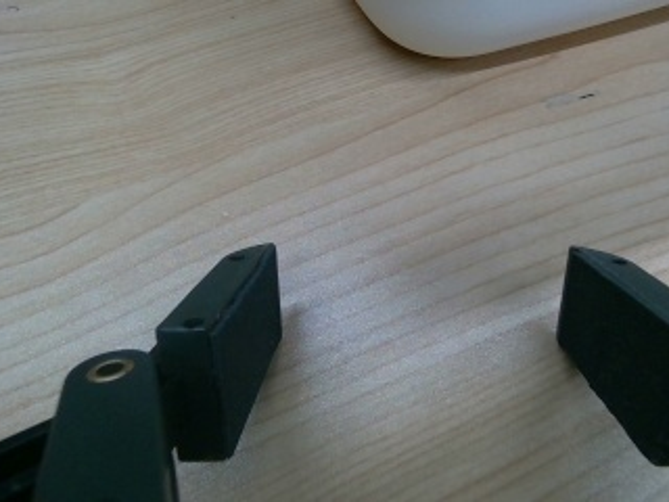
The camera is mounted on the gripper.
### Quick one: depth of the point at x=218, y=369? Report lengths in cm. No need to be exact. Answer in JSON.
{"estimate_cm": 7}

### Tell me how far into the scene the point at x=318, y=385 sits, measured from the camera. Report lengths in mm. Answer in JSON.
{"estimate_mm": 103}

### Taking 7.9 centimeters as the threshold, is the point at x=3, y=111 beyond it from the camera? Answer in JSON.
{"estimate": true}

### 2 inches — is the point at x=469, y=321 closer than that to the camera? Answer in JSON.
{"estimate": false}

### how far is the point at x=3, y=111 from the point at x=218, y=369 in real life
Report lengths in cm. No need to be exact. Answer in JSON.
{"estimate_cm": 14}

